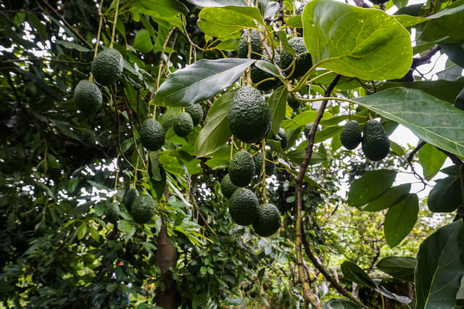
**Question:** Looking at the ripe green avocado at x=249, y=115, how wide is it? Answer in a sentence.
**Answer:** The real-world width of the ripe green avocado at x=249, y=115 is close to 7.6 centimetres.

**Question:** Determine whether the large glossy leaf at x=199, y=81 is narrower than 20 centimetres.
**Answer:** Yes

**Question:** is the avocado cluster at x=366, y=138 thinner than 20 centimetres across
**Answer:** Yes

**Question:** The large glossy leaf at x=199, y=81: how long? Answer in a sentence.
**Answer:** The object referred to as the large glossy leaf at x=199, y=81 is roughly 19.6 centimetres long.

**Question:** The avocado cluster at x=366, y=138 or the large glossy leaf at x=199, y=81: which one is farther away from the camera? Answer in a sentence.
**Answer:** Between the avocado cluster at x=366, y=138 and the large glossy leaf at x=199, y=81, the more distant from the lens is the avocado cluster.

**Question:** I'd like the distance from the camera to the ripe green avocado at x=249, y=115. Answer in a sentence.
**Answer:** Relative to the camera, the ripe green avocado at x=249, y=115 sits at a depth of 55.9 centimetres.

